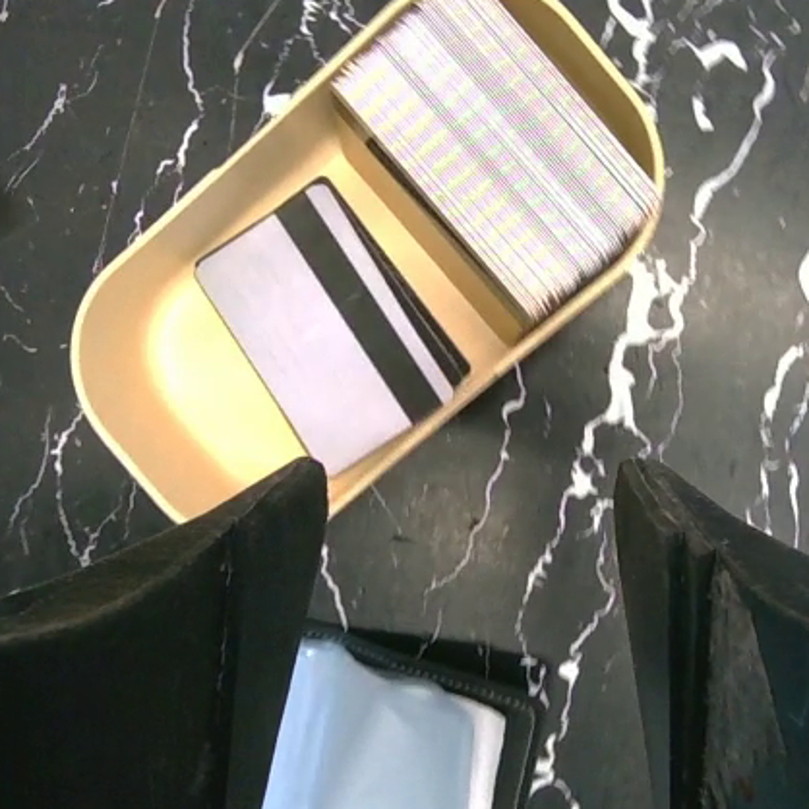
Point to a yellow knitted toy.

I'd need a view that shows the yellow knitted toy, and this one doesn't.

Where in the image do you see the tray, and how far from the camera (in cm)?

(119, 388), 24.7 centimetres

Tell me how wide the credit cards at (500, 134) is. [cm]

I'd put it at 4.9 centimetres.

